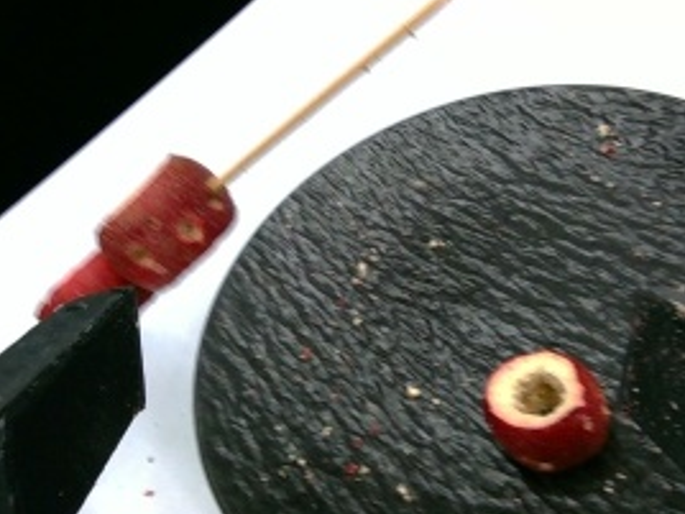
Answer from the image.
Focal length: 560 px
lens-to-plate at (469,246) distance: 21 cm.
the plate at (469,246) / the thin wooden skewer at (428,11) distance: 22 cm.
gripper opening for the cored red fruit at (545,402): 3 cm.
